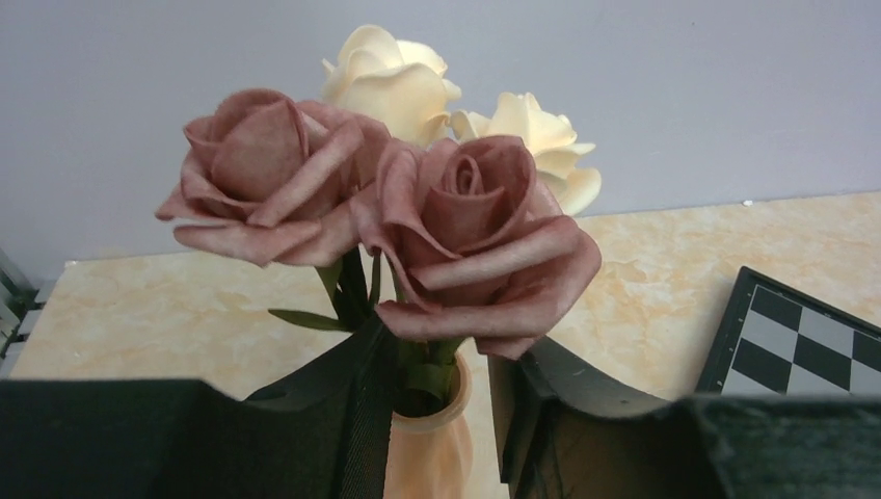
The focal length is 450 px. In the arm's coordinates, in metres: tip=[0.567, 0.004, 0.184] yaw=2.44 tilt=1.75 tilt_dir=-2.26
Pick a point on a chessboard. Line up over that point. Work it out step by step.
Chessboard: pixel (794, 347)
Going straight down, the gripper lands: below the image
Offset right in the image ≈ 0.266 m
Offset up in the image ≈ 0.106 m
Image right, in the arm's axes = (cos(yaw), sin(yaw)) = (cos(2.44), sin(2.44)) = (-0.764, 0.645)
Image up, in the arm's axes = (-sin(yaw), cos(yaw)) = (-0.645, -0.764)
Move = offset right × image right + offset up × image up = 0.266 × (-0.764, 0.645) + 0.106 × (-0.645, -0.764) = (-0.272, 0.091) m
Goal = tip + move = (0.567, 0.004) + (-0.272, 0.091) = (0.295, 0.095) m
Length of the move = √((-0.272)² + 0.091²) = 0.287 m
Lined up already (within 0.02 m)? 0.287 ≥ 0.02, so no
